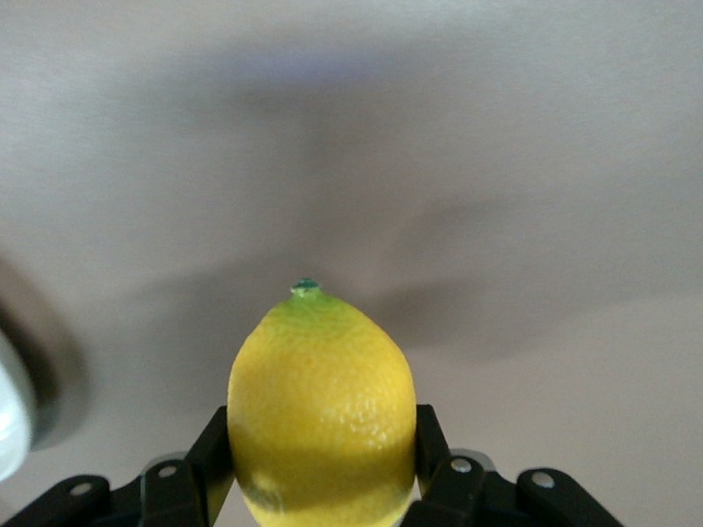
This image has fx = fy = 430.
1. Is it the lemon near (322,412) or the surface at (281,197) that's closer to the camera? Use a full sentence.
Of the lemon near (322,412) and the surface at (281,197), the lower depth value goes to the lemon near (322,412).
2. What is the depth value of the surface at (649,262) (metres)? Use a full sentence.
Along the camera's viewing axis, the surface at (649,262) is 0.190 m out.
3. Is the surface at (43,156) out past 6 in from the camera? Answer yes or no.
Yes.
